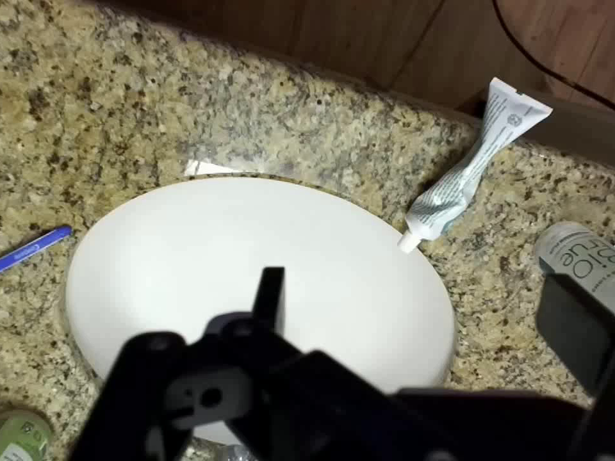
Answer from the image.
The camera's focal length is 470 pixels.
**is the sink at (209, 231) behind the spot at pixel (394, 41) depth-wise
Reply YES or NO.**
NO

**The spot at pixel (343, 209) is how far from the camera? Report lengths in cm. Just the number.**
44.6

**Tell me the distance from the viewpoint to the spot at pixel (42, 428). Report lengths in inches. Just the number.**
21.1

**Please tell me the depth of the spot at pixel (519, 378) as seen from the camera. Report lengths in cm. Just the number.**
52.6

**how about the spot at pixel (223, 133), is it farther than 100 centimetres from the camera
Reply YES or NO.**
NO

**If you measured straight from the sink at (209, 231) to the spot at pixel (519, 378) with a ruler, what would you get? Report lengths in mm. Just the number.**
382

